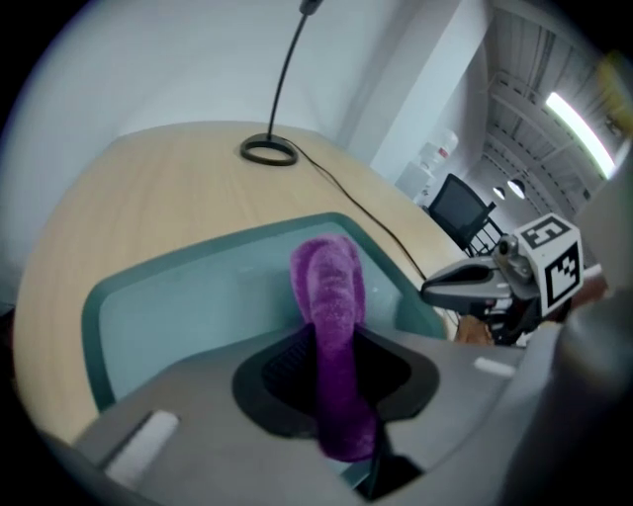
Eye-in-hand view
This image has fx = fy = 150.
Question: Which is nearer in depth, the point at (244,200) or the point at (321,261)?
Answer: the point at (321,261)

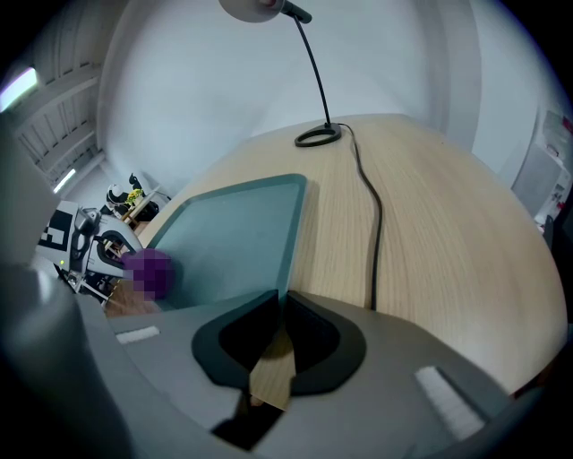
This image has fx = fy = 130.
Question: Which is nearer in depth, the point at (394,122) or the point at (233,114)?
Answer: the point at (394,122)

